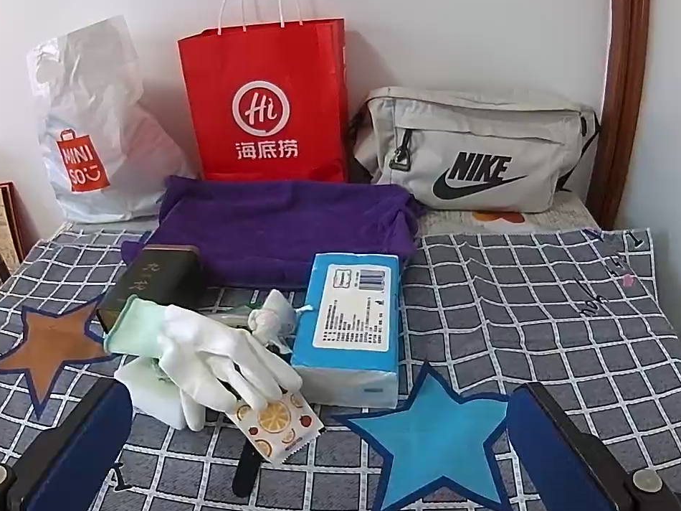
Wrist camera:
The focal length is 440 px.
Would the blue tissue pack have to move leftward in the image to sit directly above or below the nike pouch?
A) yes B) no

B)

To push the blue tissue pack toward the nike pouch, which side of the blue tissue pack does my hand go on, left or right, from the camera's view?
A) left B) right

A)

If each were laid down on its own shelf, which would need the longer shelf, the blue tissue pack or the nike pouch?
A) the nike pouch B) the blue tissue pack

A)

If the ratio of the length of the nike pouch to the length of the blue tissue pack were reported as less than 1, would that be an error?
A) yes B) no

A)

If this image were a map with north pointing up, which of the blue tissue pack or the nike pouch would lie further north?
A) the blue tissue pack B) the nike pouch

B)

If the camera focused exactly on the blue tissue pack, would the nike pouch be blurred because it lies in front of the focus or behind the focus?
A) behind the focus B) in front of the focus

A)

